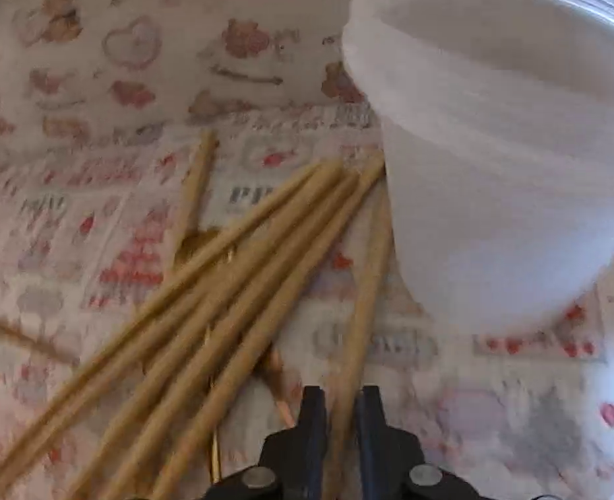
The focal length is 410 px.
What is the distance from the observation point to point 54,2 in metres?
0.157

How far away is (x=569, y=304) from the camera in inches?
4.45

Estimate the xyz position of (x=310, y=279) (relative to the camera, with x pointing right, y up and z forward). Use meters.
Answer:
(0.002, -0.011, 0.157)

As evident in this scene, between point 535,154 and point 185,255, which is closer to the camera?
point 535,154

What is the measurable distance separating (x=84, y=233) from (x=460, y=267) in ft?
0.637

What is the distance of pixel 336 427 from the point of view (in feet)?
0.388

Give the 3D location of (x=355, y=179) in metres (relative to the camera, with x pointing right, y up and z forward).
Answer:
(0.021, 0.031, 0.174)

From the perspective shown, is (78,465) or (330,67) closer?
(78,465)

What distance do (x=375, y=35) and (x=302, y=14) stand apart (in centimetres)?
12.5

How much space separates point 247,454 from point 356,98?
0.598 ft

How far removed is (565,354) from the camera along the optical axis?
12.0 cm

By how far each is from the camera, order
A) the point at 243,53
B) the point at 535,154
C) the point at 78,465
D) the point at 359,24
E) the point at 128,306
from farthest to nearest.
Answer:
1. the point at 243,53
2. the point at 128,306
3. the point at 78,465
4. the point at 359,24
5. the point at 535,154

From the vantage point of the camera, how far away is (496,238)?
0.082 m

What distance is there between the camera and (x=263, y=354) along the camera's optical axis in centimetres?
14.2

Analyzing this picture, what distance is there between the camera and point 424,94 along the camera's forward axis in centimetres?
6.3

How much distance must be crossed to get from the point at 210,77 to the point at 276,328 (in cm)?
14.6

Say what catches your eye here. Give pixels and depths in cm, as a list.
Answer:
- scattered chopsticks (210, 310): 14.4 cm
- single chopstick (359, 310): 14.1 cm

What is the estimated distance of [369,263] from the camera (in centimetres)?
15.2
